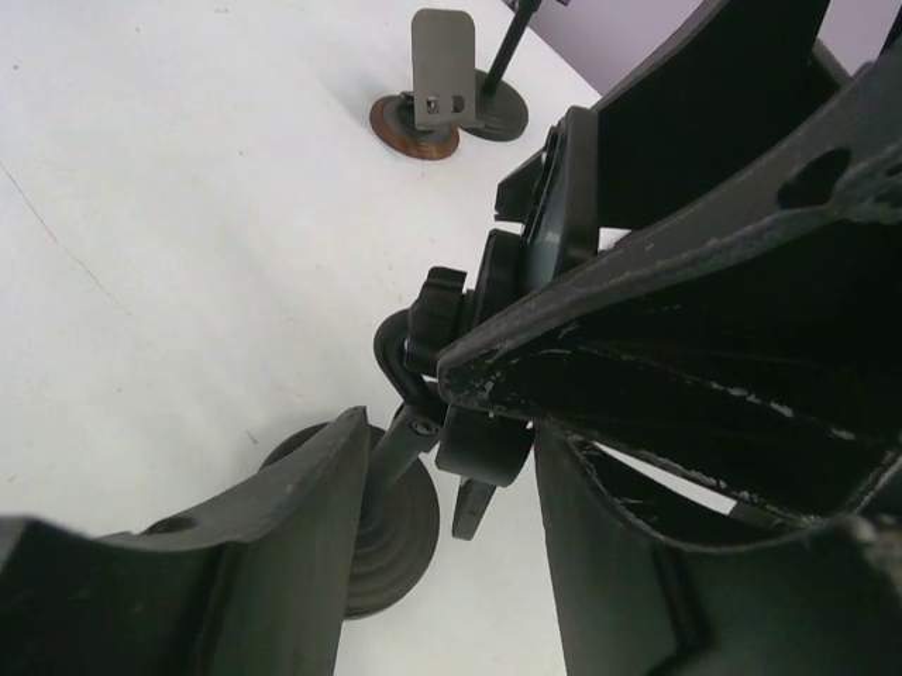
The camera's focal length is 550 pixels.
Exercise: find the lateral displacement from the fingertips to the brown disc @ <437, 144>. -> 0.015 m left
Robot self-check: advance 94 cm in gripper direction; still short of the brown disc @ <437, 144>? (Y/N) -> N
